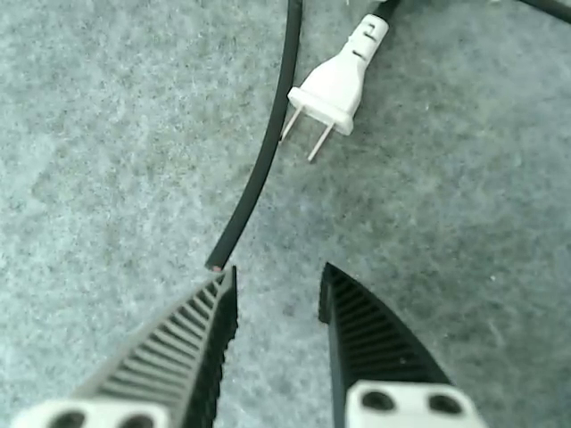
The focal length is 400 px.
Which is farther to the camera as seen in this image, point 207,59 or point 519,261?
point 207,59

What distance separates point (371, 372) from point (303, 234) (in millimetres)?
70

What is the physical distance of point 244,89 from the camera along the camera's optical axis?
154 millimetres

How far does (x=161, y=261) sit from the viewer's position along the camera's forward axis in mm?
159

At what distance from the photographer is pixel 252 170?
15.2 cm

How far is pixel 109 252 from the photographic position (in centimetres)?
16.3

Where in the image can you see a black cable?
[268,134]

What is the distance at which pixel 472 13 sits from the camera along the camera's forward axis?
13.8cm

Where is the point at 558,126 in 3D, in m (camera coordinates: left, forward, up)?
(-0.089, 0.131, 0.029)

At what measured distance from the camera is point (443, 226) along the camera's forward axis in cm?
13.8

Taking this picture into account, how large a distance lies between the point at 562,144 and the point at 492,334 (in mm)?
66

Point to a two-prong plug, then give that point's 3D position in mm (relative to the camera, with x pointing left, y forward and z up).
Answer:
(338, 85), at (-18, 134, 43)

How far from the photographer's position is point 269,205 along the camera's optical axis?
0.493 feet

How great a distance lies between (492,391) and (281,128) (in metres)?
0.12

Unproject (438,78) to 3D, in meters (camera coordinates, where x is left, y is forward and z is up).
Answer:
(-0.053, 0.140, 0.047)

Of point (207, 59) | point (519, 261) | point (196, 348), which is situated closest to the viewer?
point (196, 348)

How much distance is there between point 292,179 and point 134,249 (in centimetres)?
6.9

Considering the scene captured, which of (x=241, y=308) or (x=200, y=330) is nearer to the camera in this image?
(x=200, y=330)

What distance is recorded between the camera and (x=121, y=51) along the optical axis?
0.17 metres
